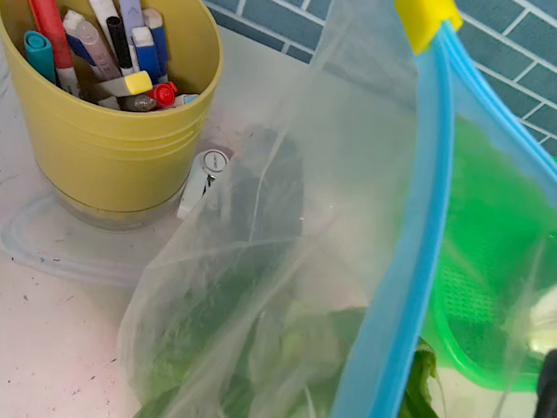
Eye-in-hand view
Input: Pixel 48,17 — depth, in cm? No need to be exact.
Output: 28 cm
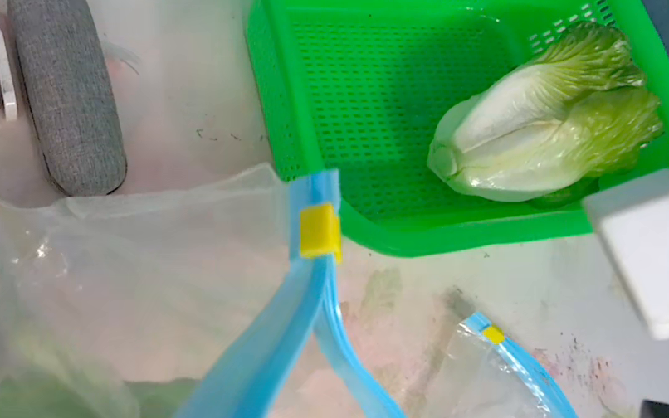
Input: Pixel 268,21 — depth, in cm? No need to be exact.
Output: 38 cm
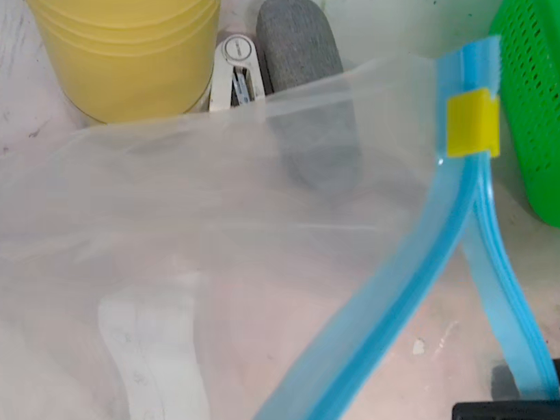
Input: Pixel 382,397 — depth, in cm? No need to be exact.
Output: 32 cm
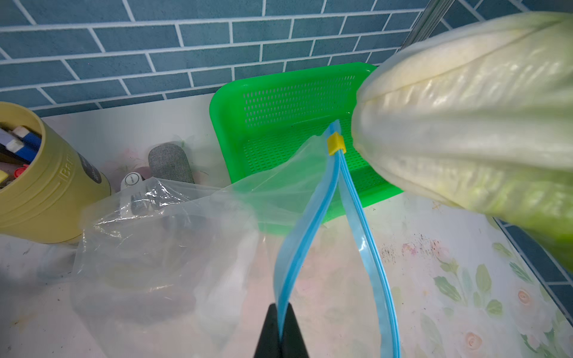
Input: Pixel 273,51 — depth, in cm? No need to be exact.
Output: 44 cm
